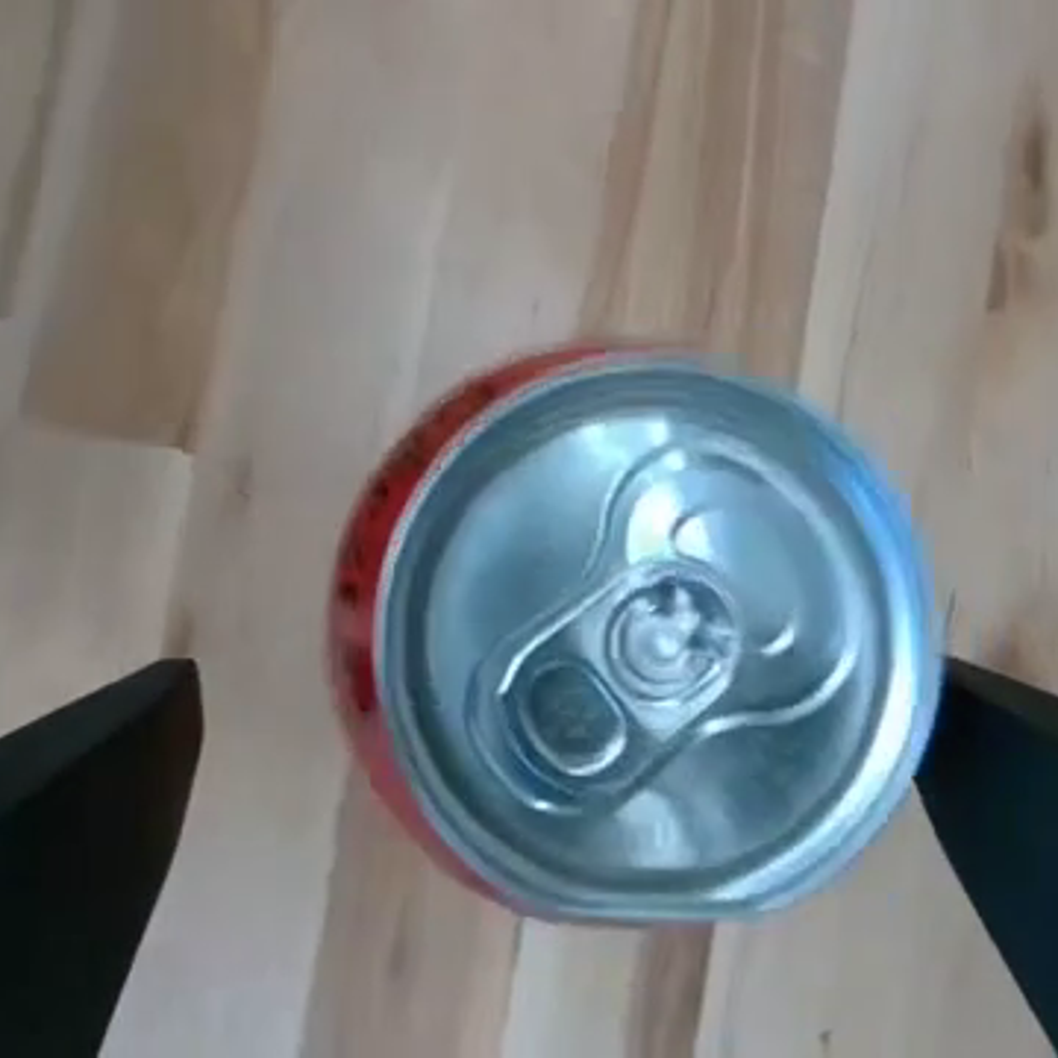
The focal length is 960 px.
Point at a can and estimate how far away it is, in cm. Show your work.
Pixel: (636, 645)
Edges: (634, 351), (634, 921)
Size in the image = 921 - 351 = 570 px
Physical size ≈ 5.4 cm
Distance from the camera = focal length * physical size / size in the image = 960 * 5.4 / 570 = 9.1 cm
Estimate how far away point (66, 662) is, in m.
0.202
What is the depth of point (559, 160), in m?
0.219
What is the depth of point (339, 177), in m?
0.213
